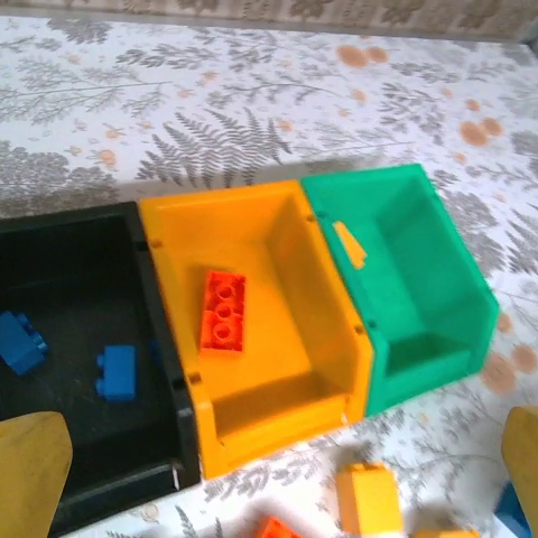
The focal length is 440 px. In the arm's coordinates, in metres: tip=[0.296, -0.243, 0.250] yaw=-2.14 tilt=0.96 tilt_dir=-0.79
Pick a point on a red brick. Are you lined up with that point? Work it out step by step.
Red brick: pixel (221, 312)
Spot straight below the gripper: (187, 471)
Gap right in the picture ≈ 0.019 m
Gap up in the picture ≈ 0.112 m
Picture right, in the arm's axes = (cos(yaw), sin(yaw)) = (cos(-2.14), sin(-2.14)) = (-0.539, -0.842)
Picture up, in the arm's axes = (-sin(yaw), cos(yaw)) = (0.842, -0.539)
Move = gap right × picture right + gap up × picture up = 0.019 × (-0.539, -0.842) + 0.112 × (0.842, -0.539) = (0.084, -0.076) m
New position = tip + move = (0.296, -0.243) + (0.084, -0.076) = (0.380, -0.319) m
Length of the move = √(0.084² + (-0.076)²) = 0.113 m
Lined up (within 0.02 m)? 0.113 ≥ 0.02, so no
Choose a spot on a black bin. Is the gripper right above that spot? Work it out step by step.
Black bin: pixel (38, 269)
Spot straight below the gripper: (187, 471)
Gap right in the picture ≈ -0.112 m
Gap up in the picture ≈ 0.128 m
Picture right, in the arm's axes = (cos(yaw), sin(yaw)) = (cos(-2.14), sin(-2.14)) = (-0.539, -0.842)
Picture up, in the arm's axes = (-sin(yaw), cos(yaw)) = (0.842, -0.539)
Move = gap right × picture right + gap up × picture up = -0.112 × (-0.539, -0.842) + 0.128 × (0.842, -0.539) = (0.168, 0.025) m
New position = tip + move = (0.296, -0.243) + (0.168, 0.025) = (0.464, -0.218) m
Length of the move = √(0.168² + 0.025²) = 0.170 m
Lined up (within 0.02 m)? 0.170 ≥ 0.02, so no
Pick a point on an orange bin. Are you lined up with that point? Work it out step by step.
Orange bin: pixel (285, 224)
Spot straight below the gripper: (187, 471)
Gap right in the picture ≈ 0.060 m
Gap up in the picture ≈ 0.177 m
Picture right, in the arm's axes = (cos(yaw), sin(yaw)) = (cos(-2.14), sin(-2.14)) = (-0.539, -0.842)
Picture up, in the arm's axes = (-sin(yaw), cos(yaw)) = (0.842, -0.539)
Move = gap right × picture right + gap up × picture up = 0.060 × (-0.539, -0.842) + 0.177 × (0.842, -0.539) = (0.117, -0.146) m
New position = tip + move = (0.296, -0.243) + (0.117, -0.146) = (0.413, -0.389) m
Length of the move = √(0.117² + (-0.146)²) = 0.187 m
Lined up (within 0.02 m)? 0.187 ≥ 0.02, so no
